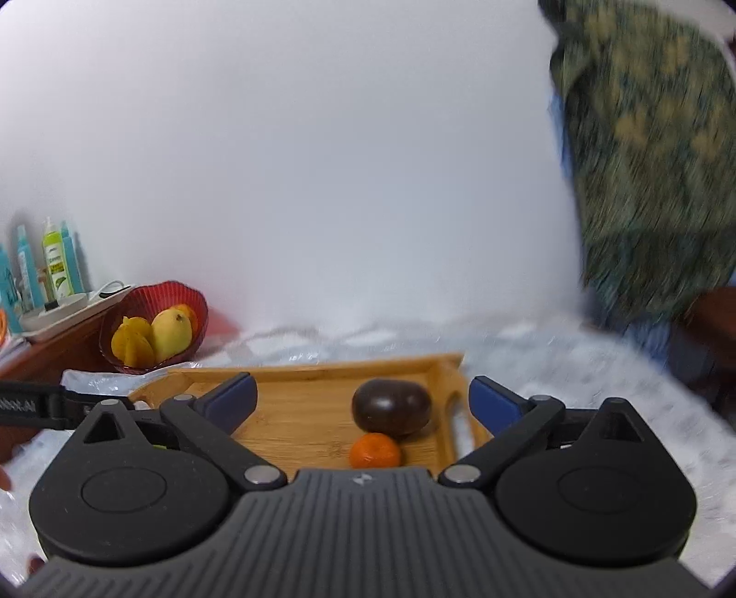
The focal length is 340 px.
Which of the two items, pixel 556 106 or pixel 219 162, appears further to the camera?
pixel 219 162

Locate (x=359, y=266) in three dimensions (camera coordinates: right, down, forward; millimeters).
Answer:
(-9, -51, 624)

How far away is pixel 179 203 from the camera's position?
2.004 feet

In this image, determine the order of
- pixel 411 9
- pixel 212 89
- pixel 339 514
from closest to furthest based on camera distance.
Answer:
pixel 339 514
pixel 411 9
pixel 212 89

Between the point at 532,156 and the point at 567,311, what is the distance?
0.32 metres

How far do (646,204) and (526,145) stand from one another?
0.803 feet

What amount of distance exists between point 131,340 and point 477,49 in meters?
0.77

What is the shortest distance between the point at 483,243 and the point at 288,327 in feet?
1.32

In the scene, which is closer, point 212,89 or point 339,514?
point 339,514

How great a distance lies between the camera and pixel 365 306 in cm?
64.5

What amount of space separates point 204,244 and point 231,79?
13.25 inches

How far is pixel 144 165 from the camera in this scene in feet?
1.94

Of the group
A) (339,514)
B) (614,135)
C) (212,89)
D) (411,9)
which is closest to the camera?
(339,514)

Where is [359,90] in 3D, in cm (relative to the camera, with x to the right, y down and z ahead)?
(-0.8, -36.0, 53.2)

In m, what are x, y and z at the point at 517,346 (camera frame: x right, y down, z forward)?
(0.206, 0.071, 0.426)

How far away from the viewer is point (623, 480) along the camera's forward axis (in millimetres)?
44

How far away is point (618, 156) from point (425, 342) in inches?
17.57

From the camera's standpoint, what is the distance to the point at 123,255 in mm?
651

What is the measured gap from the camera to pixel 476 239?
0.59m

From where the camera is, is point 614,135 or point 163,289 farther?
point 163,289

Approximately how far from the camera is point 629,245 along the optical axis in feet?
1.35

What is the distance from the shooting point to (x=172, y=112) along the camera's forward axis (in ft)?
1.82

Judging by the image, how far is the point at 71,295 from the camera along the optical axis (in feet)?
1.74
